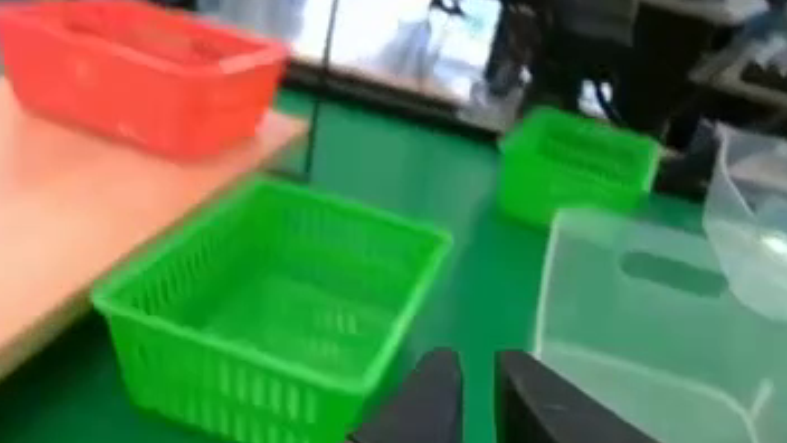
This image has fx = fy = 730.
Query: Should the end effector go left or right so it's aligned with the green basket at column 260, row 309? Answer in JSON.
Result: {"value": "left"}
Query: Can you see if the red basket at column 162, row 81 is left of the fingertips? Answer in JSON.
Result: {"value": true}
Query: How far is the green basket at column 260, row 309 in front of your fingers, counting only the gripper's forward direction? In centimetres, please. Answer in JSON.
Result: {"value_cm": 25.0}
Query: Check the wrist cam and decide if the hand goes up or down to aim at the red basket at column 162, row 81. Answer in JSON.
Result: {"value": "up"}
